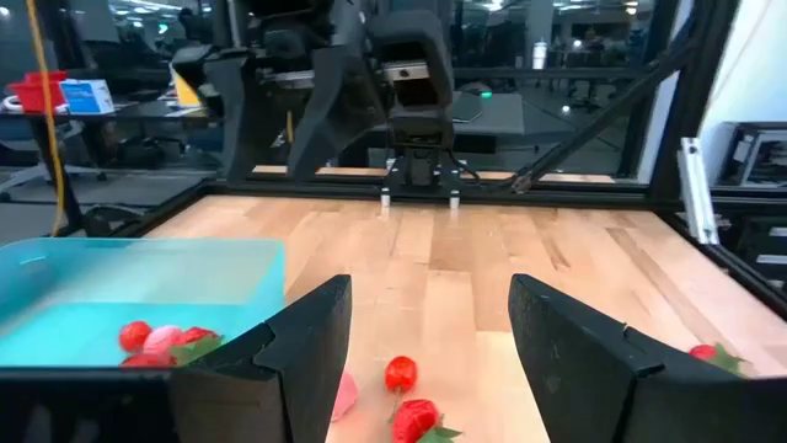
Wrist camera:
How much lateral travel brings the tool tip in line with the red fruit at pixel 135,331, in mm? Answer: About 224 mm to the left, I think.
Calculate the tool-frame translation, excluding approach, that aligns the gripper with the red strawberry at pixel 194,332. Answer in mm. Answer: Go 165 mm to the left and 125 mm down.
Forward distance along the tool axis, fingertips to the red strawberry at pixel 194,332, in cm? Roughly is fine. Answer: Approximately 16 cm.
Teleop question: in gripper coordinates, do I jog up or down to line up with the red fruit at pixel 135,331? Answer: To aim directly at the red fruit at pixel 135,331, the end effector must shift, in its own frame, down.
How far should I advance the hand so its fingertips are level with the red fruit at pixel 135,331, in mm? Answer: Still 175 mm.
